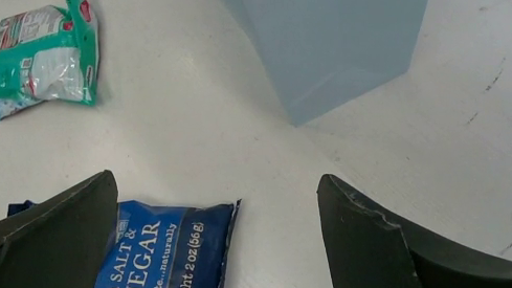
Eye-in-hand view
jaw tips to the blue chip bag at (155, 285) forward along the tool axis (meters): 0.029
end effector tip to the teal-white pouch at (46, 64) distance (meters): 0.357
the blue chip bag at (155, 285) offset left or right of the jaws (meters): left 0.054
